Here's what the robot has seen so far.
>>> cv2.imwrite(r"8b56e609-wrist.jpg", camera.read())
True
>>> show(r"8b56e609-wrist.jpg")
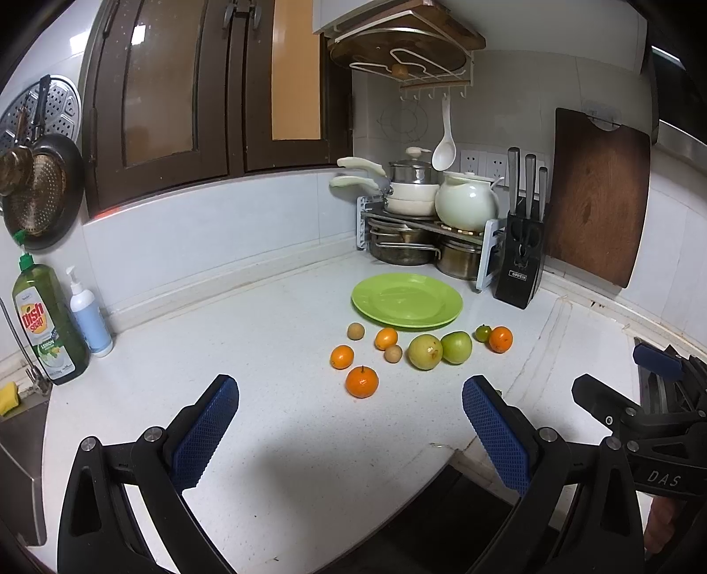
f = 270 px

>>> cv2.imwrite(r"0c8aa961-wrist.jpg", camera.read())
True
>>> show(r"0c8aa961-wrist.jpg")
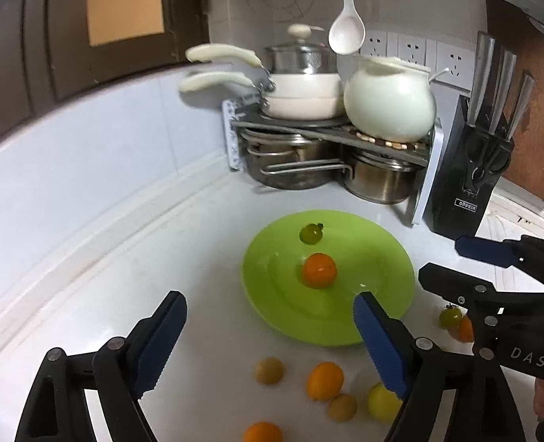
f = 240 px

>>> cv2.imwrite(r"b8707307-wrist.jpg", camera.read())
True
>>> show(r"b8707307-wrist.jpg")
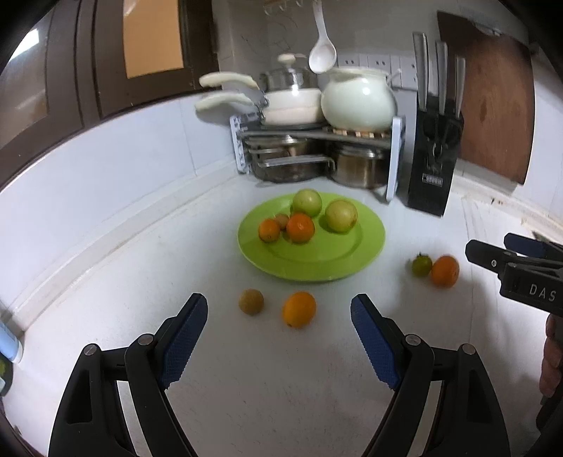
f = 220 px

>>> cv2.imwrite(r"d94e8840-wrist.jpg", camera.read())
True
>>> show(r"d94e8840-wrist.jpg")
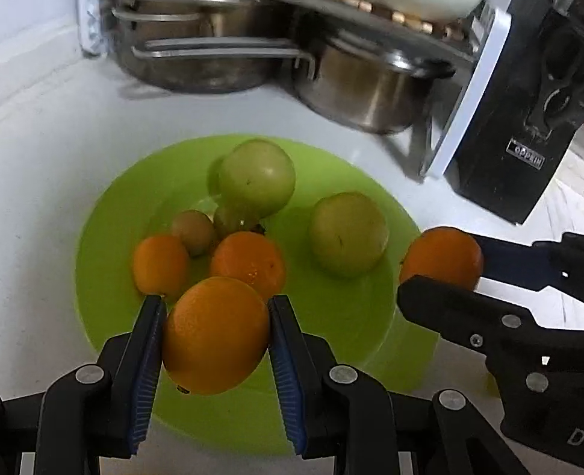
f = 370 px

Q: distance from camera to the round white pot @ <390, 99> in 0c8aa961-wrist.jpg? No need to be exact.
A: Around 279 millimeters
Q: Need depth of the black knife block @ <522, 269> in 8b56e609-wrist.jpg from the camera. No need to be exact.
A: Around 496 millimeters
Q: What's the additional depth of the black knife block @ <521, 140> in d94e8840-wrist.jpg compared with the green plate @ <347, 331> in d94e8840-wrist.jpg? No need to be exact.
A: Around 72 millimeters
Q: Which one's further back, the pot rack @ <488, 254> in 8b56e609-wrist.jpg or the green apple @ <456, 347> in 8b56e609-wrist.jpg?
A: The pot rack
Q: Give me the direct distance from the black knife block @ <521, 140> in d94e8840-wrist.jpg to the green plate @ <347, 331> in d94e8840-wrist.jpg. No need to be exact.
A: Around 234 millimeters
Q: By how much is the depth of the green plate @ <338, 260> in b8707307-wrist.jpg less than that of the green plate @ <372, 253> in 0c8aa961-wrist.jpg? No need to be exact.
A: 51 millimeters
